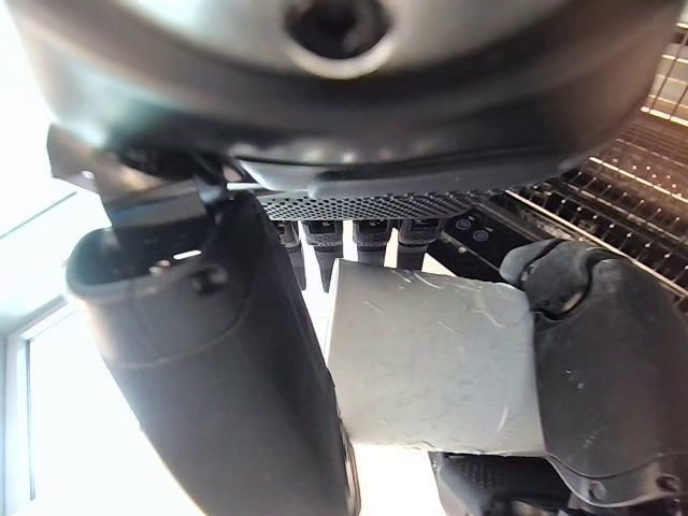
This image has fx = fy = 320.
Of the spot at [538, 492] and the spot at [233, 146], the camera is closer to the spot at [233, 146].
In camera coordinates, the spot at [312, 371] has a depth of 6.8 centimetres.
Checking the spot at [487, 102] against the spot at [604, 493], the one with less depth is the spot at [487, 102].
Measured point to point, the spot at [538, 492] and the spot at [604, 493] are 4.5 centimetres apart.
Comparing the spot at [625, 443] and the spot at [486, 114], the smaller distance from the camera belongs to the spot at [486, 114].
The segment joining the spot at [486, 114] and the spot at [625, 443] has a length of 10.3 centimetres.
